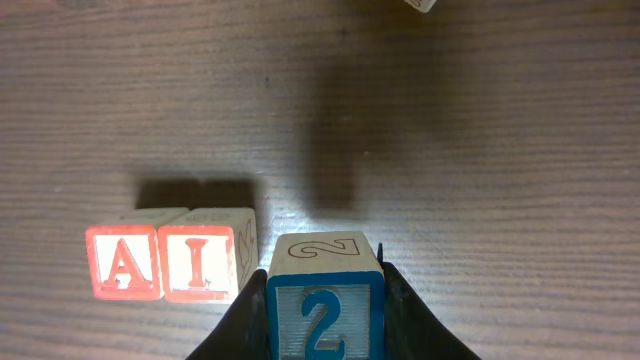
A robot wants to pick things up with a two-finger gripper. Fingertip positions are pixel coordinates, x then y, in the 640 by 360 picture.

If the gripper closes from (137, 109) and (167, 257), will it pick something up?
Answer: No

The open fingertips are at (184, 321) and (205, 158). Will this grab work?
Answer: Yes

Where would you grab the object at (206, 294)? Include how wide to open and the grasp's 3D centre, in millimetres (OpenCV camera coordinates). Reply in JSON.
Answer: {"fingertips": [[173, 176], [200, 307]], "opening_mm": 63, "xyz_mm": [-59, 30, 148]}

